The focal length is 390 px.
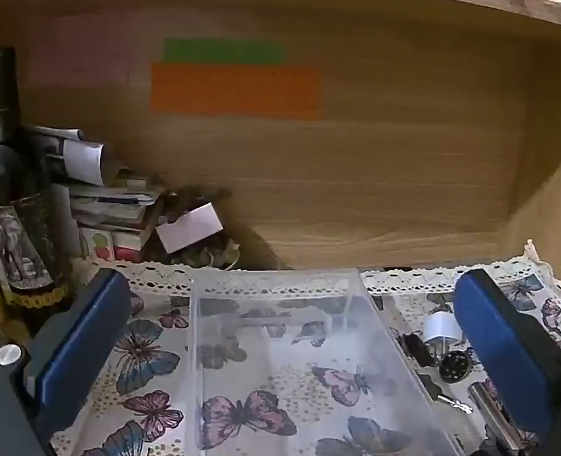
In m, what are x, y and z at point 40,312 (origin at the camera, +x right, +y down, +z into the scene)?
(-0.238, 0.094, 0.330)

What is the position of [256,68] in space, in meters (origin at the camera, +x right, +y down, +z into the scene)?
(-0.030, -0.186, 0.429)

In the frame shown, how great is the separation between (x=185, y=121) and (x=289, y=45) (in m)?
0.156

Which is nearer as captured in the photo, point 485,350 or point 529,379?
point 529,379

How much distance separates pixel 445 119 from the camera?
0.472 m

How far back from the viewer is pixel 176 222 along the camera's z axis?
1.413ft

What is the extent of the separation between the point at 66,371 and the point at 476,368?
1.274ft

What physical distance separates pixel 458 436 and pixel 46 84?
0.593 meters

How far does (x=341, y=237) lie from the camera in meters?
0.535

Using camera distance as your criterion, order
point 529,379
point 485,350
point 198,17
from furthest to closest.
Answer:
point 198,17, point 485,350, point 529,379

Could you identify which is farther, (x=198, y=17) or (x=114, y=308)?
(x=198, y=17)

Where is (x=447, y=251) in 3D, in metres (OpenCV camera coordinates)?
(0.254, 0.042, 0.559)

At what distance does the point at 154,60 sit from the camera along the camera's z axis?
0.414m

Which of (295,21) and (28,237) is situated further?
(295,21)

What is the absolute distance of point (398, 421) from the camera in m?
0.298

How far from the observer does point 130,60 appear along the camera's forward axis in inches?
16.16

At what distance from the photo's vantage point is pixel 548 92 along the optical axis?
0.418 meters

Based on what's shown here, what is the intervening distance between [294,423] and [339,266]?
286 millimetres

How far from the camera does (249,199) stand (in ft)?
1.644

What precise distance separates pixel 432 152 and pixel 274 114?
0.725ft

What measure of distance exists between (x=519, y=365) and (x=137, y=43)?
0.470 meters

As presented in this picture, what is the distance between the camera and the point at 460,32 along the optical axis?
1.374ft

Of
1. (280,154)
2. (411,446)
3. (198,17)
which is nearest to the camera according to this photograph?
(411,446)
